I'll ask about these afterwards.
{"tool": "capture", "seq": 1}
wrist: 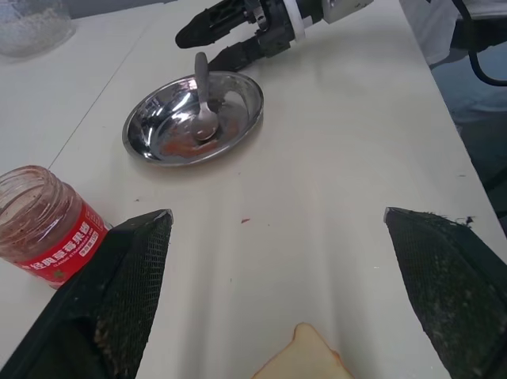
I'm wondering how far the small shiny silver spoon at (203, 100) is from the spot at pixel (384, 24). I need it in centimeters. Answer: 24.7
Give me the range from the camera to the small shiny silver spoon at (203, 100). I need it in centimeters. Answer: 32.2
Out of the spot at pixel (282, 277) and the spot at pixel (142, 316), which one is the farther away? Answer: spot at pixel (282, 277)
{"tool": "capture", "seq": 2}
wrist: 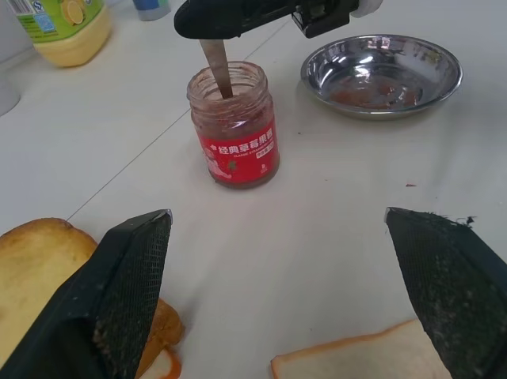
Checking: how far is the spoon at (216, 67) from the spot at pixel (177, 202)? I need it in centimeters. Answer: 10.8
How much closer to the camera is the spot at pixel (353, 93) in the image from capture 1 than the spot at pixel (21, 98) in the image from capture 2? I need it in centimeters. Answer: 10.4
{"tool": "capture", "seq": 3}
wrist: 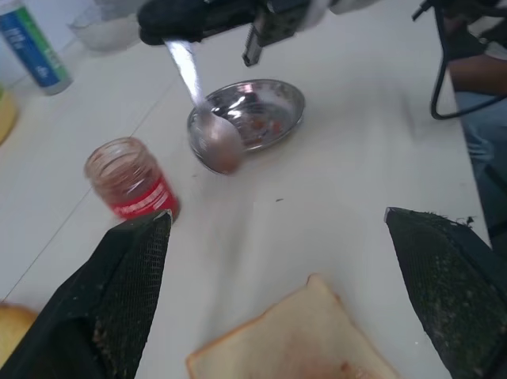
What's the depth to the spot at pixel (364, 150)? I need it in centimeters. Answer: 32.0
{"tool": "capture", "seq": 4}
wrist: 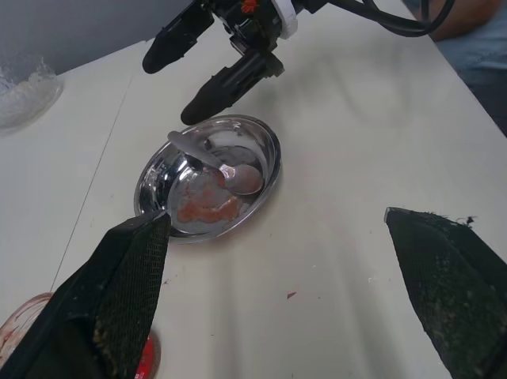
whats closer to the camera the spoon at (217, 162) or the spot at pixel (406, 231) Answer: spot at pixel (406, 231)
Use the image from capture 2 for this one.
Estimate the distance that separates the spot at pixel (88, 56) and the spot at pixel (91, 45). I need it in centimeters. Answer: 1.7
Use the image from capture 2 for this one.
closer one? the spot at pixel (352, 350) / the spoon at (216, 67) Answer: spot at pixel (352, 350)
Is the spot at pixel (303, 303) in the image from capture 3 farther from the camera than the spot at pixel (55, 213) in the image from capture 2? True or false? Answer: False.
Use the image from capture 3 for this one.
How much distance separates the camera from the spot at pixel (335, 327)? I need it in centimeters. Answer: 20.8
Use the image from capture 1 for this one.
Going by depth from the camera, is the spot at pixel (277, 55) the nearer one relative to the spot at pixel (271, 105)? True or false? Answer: False.
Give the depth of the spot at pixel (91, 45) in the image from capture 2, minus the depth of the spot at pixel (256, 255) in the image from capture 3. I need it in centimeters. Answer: 18.4
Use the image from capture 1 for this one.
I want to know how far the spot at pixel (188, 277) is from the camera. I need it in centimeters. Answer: 21.8
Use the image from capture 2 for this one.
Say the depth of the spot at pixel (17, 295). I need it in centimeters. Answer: 17.9
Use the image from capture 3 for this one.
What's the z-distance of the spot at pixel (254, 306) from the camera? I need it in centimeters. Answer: 23.4
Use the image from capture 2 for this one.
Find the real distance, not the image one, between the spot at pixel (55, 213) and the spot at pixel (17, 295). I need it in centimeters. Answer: 9.9
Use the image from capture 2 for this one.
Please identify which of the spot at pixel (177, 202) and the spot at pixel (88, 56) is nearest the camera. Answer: spot at pixel (177, 202)
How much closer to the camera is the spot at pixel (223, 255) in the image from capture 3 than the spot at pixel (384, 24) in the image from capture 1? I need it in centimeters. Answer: 10.9
